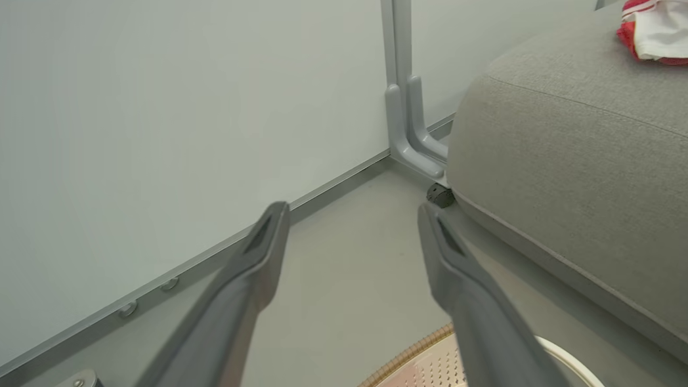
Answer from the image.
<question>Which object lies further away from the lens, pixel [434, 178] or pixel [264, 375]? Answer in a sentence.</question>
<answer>The more distant is pixel [434, 178].</answer>
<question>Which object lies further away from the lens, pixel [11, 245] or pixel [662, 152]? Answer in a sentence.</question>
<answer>The more distant is pixel [11, 245].</answer>
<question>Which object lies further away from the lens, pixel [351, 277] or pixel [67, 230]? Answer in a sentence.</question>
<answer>The more distant is pixel [351, 277].</answer>
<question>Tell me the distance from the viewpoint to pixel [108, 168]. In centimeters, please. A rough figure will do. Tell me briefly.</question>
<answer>Close to 47 cm.</answer>
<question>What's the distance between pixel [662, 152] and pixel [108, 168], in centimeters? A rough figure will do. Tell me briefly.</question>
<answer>Around 70 cm.</answer>
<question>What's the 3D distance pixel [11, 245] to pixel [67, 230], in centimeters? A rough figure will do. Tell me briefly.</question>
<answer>Approximately 7 cm.</answer>
